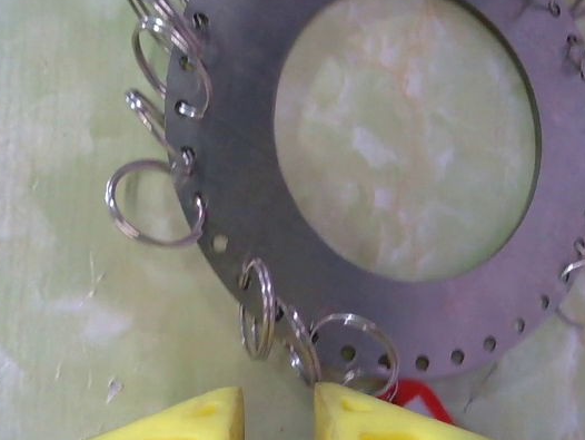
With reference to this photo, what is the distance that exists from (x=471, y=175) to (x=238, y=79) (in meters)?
0.075

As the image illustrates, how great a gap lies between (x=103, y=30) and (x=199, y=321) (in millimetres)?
74

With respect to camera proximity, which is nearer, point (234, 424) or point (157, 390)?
point (234, 424)

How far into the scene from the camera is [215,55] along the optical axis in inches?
4.32

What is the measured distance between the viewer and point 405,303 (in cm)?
12.3

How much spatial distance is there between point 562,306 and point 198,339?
0.116 meters

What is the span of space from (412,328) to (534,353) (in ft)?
0.148

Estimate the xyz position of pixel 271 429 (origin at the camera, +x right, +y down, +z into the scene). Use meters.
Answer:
(-0.005, 0.054, 0.109)

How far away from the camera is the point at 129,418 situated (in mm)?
99

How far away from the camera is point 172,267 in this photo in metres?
0.104

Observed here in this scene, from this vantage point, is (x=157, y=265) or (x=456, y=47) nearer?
(x=157, y=265)

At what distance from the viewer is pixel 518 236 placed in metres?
0.137

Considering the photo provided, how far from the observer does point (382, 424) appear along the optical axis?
0.071 meters

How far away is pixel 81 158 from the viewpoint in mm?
100

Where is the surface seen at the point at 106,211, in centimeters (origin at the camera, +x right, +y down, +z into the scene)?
(-4.4, -0.2, 10.0)

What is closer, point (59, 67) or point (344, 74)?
point (59, 67)

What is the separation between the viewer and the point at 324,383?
0.292ft

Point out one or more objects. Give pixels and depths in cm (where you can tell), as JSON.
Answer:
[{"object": "red tag", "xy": [418, 397], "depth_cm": 11.7}, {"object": "keyring", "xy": [199, 215]}]
